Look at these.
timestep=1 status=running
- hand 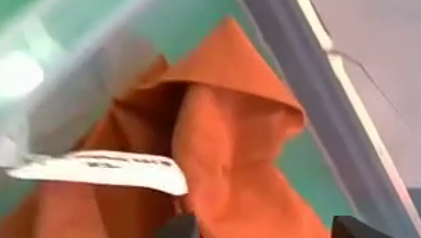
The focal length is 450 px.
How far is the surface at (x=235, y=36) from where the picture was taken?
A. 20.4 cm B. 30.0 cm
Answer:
A
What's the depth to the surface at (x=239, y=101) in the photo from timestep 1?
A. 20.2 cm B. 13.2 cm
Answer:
A
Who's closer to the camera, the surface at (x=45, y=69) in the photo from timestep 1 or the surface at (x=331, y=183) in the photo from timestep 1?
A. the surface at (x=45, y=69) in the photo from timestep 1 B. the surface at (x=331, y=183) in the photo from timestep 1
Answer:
A
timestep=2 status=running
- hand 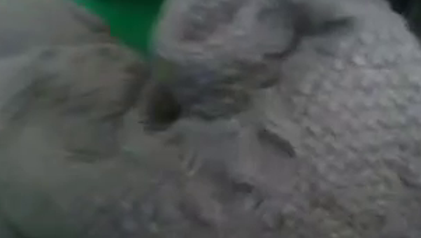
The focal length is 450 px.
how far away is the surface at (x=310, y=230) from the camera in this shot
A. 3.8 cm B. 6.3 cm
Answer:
B
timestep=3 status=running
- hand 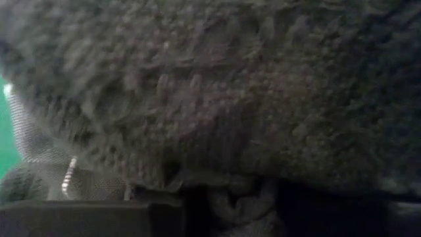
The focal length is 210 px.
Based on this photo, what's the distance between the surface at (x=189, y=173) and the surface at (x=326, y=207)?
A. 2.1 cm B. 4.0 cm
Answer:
B
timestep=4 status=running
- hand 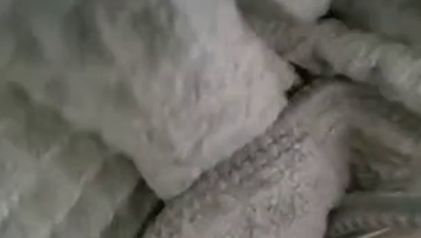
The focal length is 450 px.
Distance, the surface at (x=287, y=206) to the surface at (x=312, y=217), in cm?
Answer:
0.5 cm
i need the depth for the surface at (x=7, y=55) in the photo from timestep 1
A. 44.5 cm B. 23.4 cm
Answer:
B
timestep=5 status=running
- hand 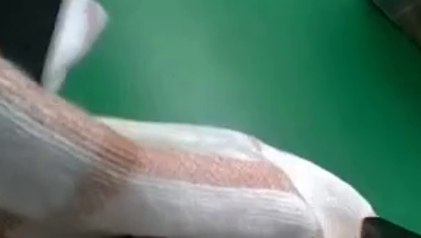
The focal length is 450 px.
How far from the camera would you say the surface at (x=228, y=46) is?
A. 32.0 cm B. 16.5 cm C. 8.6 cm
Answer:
A
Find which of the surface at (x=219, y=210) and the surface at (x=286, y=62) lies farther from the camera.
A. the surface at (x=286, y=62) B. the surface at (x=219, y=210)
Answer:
A
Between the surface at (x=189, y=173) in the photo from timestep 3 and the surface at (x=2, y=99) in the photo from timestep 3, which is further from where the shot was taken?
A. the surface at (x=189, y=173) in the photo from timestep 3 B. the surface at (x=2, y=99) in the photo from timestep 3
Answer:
B
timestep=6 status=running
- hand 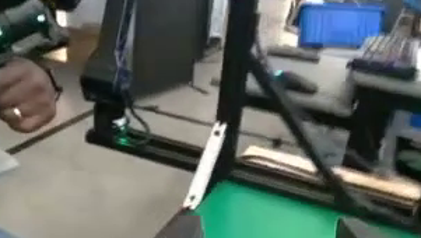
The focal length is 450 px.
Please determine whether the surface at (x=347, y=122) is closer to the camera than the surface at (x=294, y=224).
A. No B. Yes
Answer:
A
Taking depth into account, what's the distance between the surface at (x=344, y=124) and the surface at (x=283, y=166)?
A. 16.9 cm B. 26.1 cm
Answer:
B
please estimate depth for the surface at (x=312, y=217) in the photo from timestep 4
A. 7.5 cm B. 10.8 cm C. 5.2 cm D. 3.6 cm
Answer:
A
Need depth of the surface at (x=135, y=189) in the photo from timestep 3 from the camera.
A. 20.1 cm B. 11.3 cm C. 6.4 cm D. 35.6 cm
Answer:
C
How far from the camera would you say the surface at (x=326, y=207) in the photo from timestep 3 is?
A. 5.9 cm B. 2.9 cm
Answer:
A
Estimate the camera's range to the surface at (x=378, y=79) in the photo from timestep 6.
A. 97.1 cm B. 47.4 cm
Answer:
A
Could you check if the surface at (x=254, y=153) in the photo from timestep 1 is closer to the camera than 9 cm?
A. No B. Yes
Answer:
A
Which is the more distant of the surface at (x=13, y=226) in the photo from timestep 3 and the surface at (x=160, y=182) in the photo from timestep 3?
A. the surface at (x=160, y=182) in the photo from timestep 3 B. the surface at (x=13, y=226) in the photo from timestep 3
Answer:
A
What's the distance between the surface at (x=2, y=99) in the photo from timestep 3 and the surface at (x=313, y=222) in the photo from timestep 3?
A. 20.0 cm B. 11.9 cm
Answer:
A
